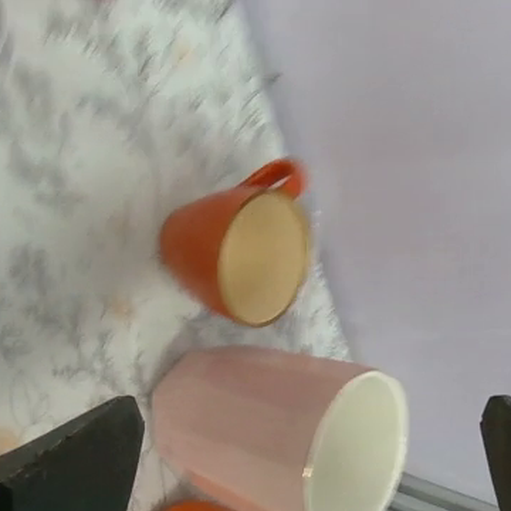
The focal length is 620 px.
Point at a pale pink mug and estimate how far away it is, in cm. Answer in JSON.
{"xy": [280, 425], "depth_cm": 25.1}
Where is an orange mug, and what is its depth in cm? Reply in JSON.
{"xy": [234, 242], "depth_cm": 26.7}
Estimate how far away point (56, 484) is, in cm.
10.2
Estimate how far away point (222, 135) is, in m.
0.323
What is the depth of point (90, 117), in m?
0.260
